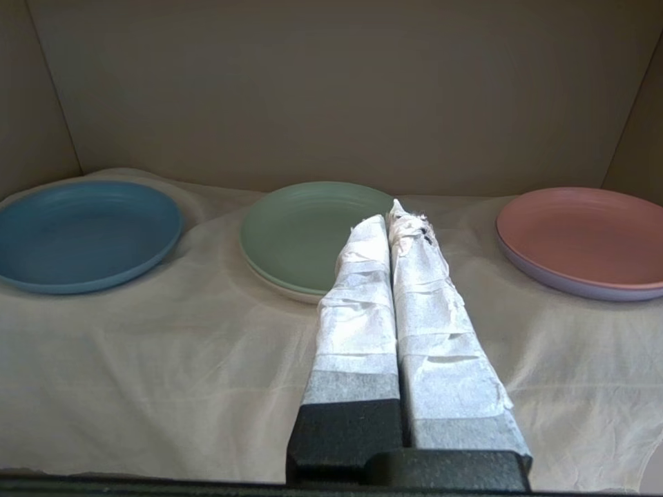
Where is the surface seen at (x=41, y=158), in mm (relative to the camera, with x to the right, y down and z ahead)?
(-372, -116, 584)

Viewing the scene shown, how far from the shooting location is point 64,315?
1.326 ft

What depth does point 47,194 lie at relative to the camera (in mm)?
523

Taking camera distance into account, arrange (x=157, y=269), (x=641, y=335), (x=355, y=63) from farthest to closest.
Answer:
(x=355, y=63) > (x=157, y=269) > (x=641, y=335)

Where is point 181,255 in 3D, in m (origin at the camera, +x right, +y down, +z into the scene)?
(-0.158, 0.007, 0.479)

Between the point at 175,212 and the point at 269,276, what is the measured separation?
6.47 inches

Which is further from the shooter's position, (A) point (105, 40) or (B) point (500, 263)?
(A) point (105, 40)

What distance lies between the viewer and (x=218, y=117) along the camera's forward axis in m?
0.620

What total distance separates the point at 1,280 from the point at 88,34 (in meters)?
0.335

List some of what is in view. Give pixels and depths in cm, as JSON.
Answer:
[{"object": "white cloth", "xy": [184, 359], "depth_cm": 39.4}]

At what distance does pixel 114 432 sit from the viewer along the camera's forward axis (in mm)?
431

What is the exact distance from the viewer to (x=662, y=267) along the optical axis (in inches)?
16.81

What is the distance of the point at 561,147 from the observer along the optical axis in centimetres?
60.3

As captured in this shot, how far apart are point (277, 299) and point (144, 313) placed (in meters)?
0.122

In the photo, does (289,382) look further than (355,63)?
No

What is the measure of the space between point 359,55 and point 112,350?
1.435 ft

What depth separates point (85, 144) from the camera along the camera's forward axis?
663 millimetres

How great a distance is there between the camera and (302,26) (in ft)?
1.801
